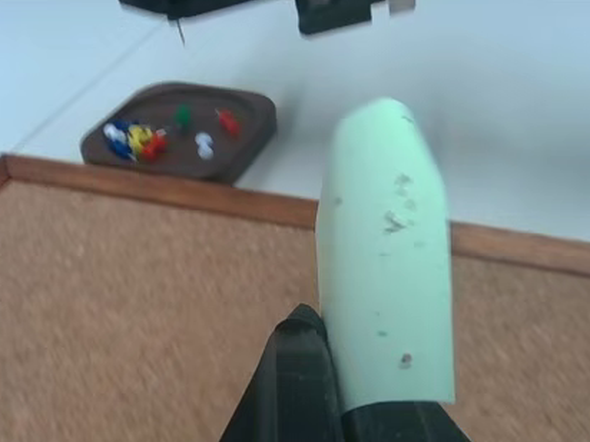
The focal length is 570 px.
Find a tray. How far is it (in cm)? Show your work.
Pixel: (248, 116)
Edges: (107, 118), (268, 142)
Apparent size = sqrt((268 - 107)**2 + (142 - 118)**2) = 163 px
Physical size ~ 9.0 cm
Depth = focal length * physical size / apparent size = 570 * 9.0 / 163 = 31.5 cm
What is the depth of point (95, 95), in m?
0.354
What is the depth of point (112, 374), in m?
0.183
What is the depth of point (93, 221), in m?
0.243
